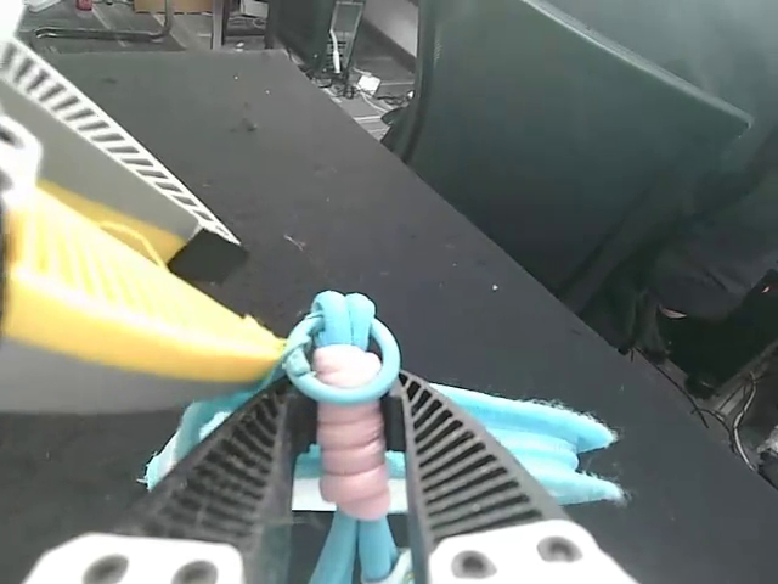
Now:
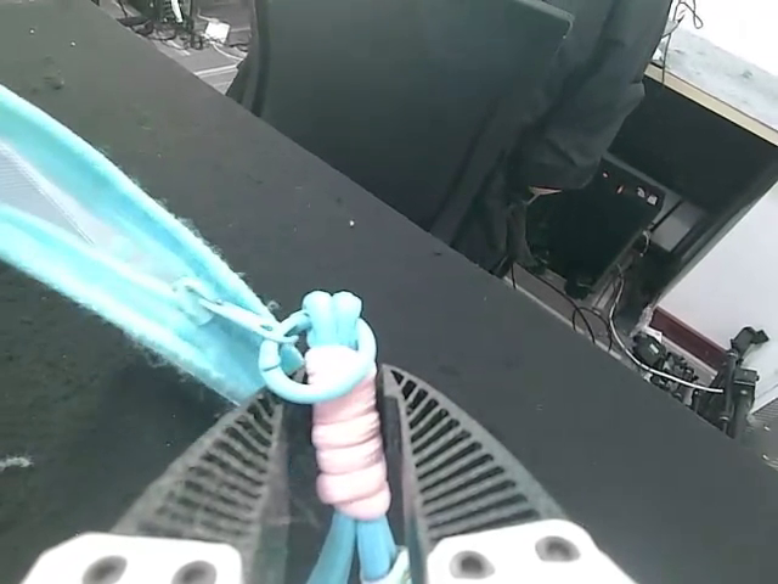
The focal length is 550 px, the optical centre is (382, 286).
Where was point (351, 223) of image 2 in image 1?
[494, 287]
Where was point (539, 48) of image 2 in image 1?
[706, 140]
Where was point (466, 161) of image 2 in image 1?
[607, 240]
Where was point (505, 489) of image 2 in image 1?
on the gripper
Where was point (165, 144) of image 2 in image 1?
[334, 190]
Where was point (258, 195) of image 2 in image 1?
[409, 248]
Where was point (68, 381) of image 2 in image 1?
hidden
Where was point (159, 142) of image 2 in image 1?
[329, 188]
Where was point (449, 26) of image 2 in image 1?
[612, 109]
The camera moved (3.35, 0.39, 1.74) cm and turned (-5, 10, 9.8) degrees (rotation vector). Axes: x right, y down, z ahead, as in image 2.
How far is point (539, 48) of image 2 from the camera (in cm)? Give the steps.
Match in image 1: (706, 140)
Lens distortion: small
Without the rotation = (706, 140) rotated by (5, -10, -9.8) degrees = (564, 58)
Parallax in x = 564 - 539 = 25 px
Pixels from centre = 564 - 382 = 182 px
Depth = (focal length * move right - pixels from centre * move ahead) / parallax = (550 * 3.35 - 182 * 1.74) / 25 = (1842.5 - 316.68) / 25 = 1525.82 / 25 = 61.0 cm
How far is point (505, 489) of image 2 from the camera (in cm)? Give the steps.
Match in image 1: it moves with the camera, so can't triangulate
Estimated depth ≈ 9.1 cm
